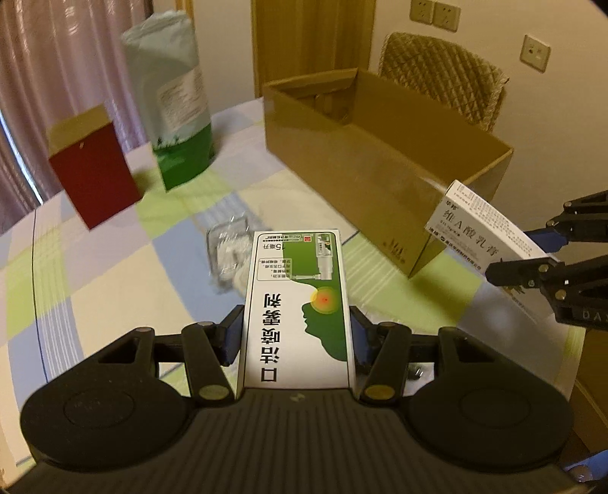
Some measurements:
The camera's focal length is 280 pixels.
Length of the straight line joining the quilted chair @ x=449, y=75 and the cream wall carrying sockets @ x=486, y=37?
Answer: roughly 19.7 cm
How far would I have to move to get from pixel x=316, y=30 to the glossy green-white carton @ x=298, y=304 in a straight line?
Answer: Straight line: 80.3 cm.
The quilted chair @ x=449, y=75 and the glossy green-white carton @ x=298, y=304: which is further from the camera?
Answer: Probably the quilted chair.
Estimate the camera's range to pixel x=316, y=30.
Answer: 63.1 cm, roughly.
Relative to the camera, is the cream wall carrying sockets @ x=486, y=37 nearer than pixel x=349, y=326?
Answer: Nope
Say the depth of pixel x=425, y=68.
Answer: 70.8 cm, roughly.
